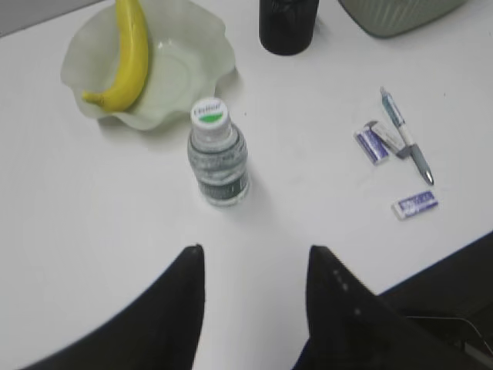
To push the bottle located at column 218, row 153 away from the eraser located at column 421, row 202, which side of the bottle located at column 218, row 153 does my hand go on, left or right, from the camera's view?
right

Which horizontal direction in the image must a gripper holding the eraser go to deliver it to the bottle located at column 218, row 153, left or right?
left

